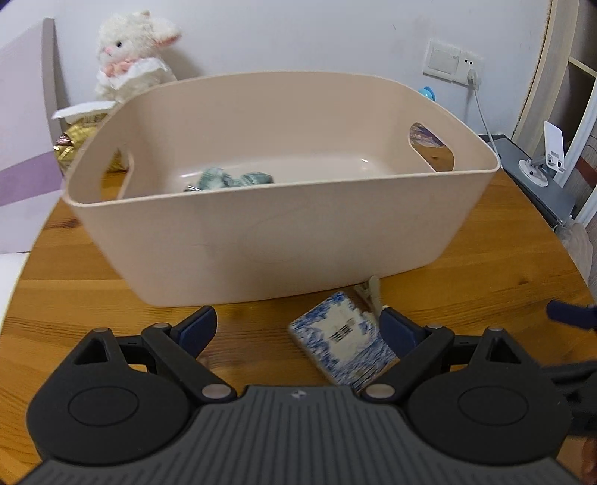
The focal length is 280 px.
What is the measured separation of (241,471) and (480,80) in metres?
0.77

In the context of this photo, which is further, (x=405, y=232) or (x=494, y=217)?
(x=494, y=217)

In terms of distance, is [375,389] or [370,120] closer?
[375,389]

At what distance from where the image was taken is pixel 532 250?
0.886 ft

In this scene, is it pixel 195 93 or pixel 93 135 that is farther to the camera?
pixel 195 93

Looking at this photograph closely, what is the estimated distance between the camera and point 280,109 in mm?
284

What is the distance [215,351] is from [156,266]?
7.7cm

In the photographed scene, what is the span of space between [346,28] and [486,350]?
569 mm

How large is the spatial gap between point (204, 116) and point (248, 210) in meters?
0.20

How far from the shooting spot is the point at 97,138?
0.523ft

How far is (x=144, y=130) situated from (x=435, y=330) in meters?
0.30

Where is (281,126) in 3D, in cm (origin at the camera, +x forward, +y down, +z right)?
(29.9, -13.3, -2.0)

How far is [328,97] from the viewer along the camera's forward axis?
0.28 metres

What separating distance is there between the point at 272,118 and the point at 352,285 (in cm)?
19.9

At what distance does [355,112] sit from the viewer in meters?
0.30

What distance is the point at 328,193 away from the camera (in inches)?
4.90

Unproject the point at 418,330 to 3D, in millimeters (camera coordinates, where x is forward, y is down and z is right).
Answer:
(102, 35, 49)

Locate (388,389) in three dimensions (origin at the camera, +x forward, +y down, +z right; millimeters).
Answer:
(61, 37, 23)

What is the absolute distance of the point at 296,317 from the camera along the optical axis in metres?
0.20

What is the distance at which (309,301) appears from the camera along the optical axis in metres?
0.21

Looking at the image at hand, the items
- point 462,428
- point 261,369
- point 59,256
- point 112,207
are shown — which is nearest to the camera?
point 462,428

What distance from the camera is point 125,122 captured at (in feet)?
0.67

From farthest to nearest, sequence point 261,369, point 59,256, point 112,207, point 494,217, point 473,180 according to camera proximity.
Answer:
point 494,217
point 59,256
point 261,369
point 473,180
point 112,207
